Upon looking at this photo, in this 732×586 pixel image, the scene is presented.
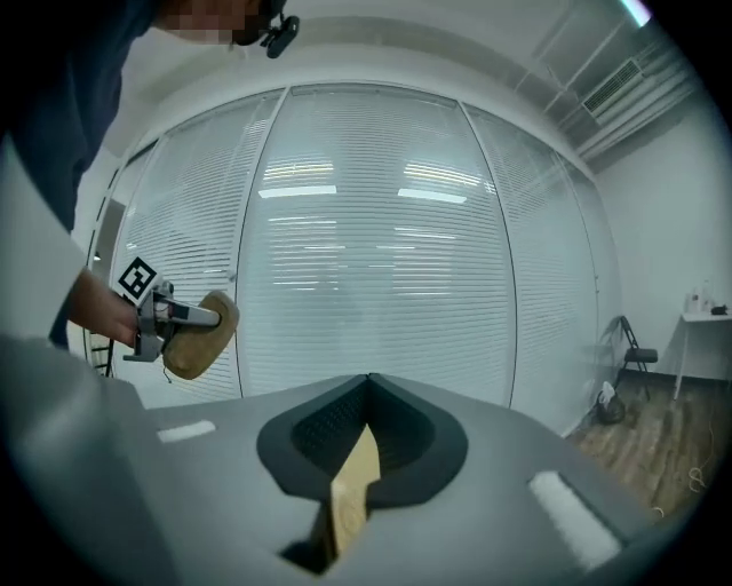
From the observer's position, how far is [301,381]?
51.3 cm

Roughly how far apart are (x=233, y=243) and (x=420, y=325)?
2.420ft

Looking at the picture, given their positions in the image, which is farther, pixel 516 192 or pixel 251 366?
pixel 516 192

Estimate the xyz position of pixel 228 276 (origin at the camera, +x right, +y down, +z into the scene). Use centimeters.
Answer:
(-50.3, -5.0, 52.9)

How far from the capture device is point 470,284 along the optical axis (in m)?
0.58

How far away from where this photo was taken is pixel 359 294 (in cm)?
55.7

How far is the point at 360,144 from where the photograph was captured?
630 millimetres

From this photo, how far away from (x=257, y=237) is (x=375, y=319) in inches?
20.28

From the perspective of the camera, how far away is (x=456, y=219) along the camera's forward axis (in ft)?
2.00

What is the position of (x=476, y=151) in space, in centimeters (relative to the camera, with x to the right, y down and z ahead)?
(57.2, -72.3, 66.6)

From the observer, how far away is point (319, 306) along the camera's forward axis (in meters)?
0.55

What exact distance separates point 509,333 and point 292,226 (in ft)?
3.06

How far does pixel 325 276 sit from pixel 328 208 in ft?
0.82

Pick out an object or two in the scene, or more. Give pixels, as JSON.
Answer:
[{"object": "case", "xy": [199, 335]}]

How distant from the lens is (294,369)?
1.695 ft

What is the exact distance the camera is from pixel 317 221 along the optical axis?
578mm
